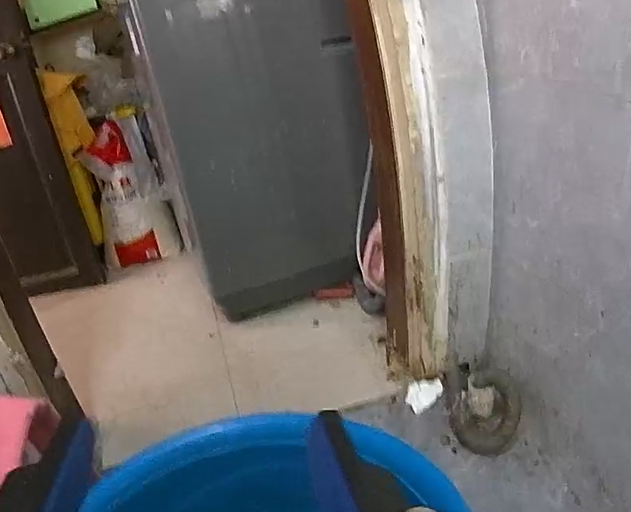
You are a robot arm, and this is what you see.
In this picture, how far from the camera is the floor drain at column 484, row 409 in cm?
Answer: Approximately 79.0 cm.
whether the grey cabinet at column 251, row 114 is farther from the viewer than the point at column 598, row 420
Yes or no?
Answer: Yes.
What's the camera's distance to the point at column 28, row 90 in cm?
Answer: Approximately 118.0 cm.
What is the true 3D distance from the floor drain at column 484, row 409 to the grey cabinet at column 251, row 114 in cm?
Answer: Approximately 71.8 cm.
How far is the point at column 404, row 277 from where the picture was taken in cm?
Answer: Approximately 85.9 cm.
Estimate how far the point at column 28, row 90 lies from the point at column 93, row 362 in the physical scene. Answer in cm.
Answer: Approximately 80.5 cm.
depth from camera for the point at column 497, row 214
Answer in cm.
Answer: Approximately 77.0 cm.
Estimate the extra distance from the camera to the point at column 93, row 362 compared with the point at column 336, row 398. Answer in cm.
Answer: Approximately 19.3 cm.
